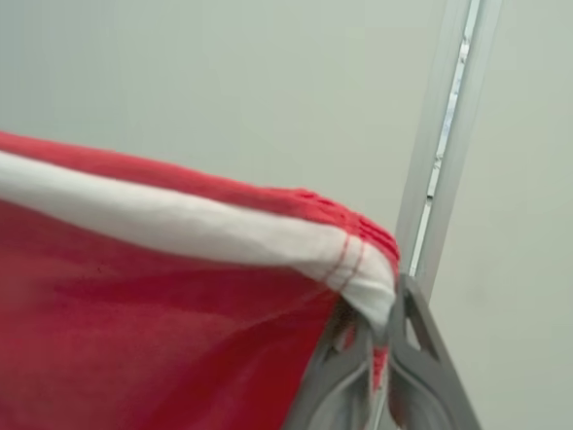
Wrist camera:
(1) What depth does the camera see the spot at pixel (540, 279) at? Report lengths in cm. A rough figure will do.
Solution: 63 cm.
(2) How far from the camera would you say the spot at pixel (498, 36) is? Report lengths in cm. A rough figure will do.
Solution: 63 cm.
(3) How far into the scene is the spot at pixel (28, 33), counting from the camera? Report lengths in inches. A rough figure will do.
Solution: 31 in.
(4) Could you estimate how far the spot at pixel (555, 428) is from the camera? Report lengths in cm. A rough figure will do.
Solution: 63 cm.
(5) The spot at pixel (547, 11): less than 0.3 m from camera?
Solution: No.
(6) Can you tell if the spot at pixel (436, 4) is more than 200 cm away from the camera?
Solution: No.
